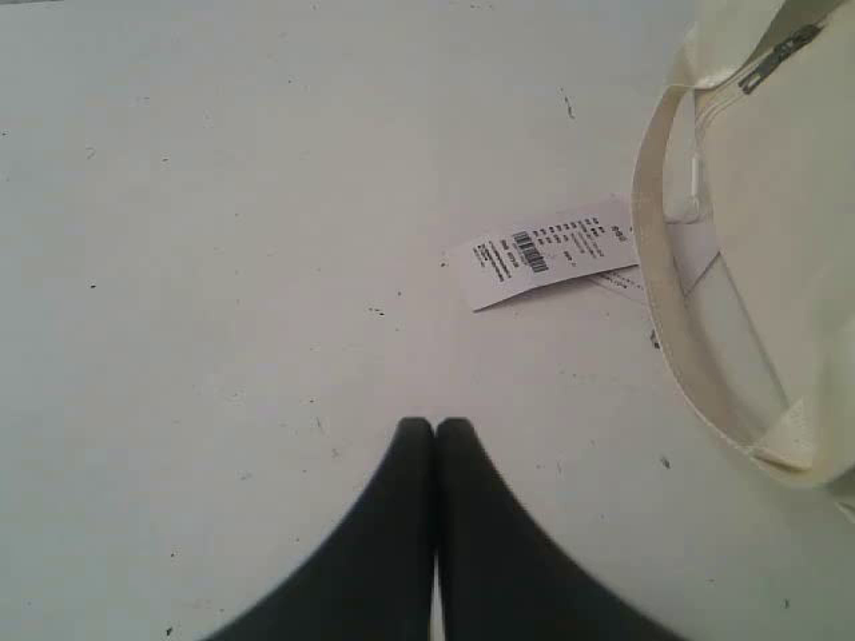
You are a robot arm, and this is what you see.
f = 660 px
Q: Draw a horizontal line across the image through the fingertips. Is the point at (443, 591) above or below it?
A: below
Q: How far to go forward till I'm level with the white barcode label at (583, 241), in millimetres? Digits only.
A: 244
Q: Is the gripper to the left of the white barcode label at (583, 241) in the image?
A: yes
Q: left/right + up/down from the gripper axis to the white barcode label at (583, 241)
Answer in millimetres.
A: 84 right, 28 down
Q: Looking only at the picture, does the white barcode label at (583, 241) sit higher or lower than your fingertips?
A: higher
